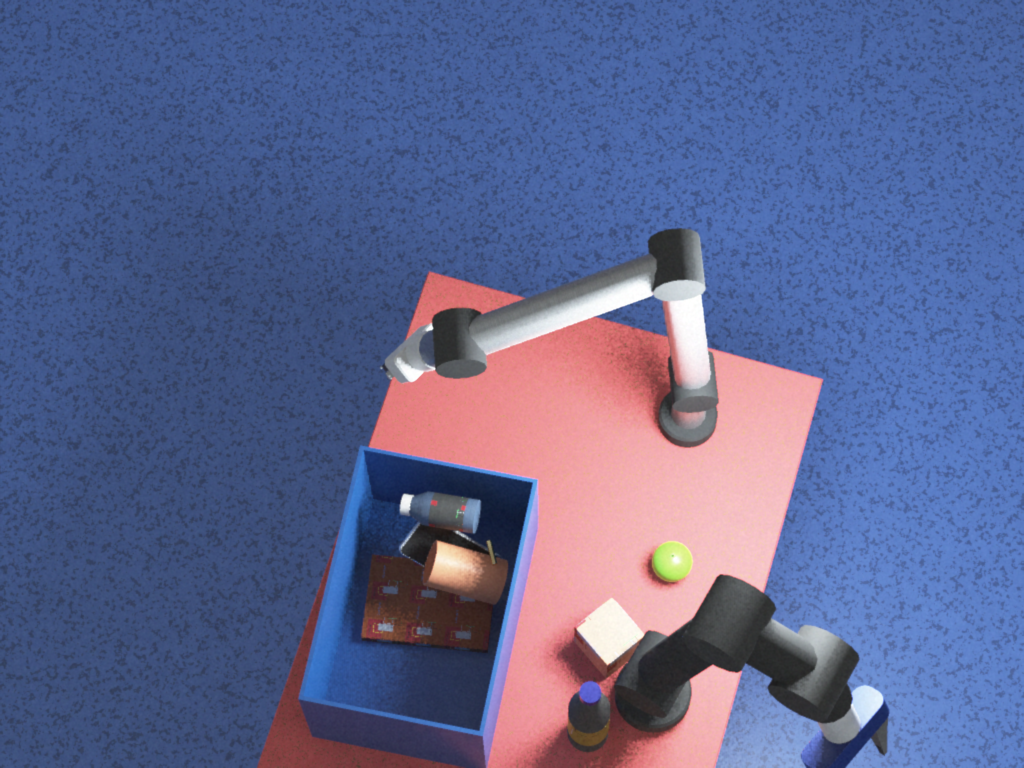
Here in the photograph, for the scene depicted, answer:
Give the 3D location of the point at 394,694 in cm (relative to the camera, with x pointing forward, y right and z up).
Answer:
(365.7, -17.2, -45.6)

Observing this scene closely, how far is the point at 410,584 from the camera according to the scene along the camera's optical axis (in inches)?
145.62

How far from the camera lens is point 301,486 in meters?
4.577

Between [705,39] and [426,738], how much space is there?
1.905 metres

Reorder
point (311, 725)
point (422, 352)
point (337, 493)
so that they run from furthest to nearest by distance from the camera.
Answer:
point (337, 493), point (311, 725), point (422, 352)

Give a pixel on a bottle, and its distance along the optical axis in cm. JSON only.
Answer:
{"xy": [442, 511], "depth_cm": 356.4}

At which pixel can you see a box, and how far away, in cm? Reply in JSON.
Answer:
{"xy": [608, 637], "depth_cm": 360.8}

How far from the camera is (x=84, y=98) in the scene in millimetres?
4878

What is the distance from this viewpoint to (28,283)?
4734 mm

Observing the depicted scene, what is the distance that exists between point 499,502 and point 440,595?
0.549 feet

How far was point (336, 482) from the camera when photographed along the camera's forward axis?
4579mm

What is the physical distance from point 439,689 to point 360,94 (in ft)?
5.228

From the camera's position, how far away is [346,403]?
15.209ft

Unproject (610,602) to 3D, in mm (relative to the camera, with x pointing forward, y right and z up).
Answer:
(3627, 143, -318)

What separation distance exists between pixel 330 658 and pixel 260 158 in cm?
147.3

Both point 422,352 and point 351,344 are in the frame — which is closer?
point 422,352

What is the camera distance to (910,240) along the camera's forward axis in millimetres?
4744

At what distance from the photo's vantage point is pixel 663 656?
132.16 inches

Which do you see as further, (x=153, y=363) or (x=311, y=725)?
(x=153, y=363)
